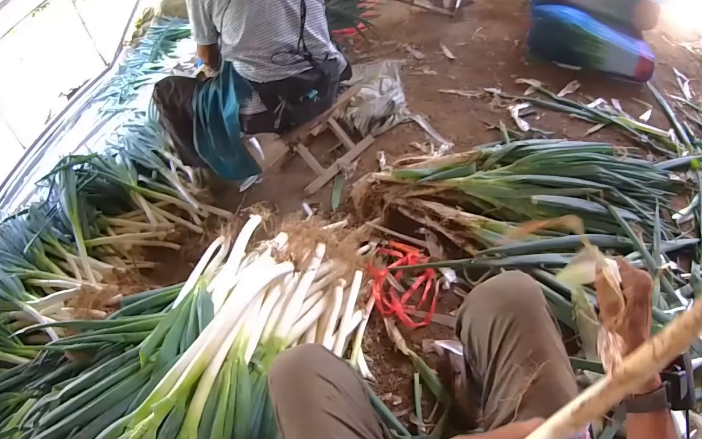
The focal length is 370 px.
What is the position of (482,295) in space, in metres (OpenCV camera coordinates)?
(0.173, 0.100, 0.461)

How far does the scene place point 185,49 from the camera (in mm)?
2271

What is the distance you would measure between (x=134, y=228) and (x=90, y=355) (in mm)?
580

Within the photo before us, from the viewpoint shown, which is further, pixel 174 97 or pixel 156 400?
pixel 174 97

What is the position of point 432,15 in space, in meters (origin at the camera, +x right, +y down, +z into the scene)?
(0.458, -1.211, 1.918)

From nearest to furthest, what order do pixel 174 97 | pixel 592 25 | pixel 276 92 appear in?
1. pixel 276 92
2. pixel 174 97
3. pixel 592 25

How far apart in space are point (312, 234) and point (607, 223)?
83.0 centimetres

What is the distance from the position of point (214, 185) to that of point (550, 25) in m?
1.620

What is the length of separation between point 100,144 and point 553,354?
2215mm

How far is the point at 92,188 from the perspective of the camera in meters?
1.287

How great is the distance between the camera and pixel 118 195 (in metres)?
1.327

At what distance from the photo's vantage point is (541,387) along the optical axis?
1.216 ft

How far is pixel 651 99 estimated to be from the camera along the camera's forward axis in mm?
1246

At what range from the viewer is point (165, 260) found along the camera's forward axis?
1.153 meters

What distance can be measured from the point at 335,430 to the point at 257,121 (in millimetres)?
849

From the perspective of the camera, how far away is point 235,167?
1118 millimetres

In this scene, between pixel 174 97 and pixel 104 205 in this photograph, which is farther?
pixel 104 205

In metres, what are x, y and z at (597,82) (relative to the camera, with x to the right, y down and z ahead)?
(1.131, -0.660, 1.371)

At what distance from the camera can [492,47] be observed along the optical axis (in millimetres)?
1645

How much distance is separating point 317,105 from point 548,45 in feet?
3.969

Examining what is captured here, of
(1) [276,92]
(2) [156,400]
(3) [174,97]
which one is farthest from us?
(3) [174,97]

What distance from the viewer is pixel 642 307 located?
0.917 feet

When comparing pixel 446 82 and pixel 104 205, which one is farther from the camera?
pixel 446 82
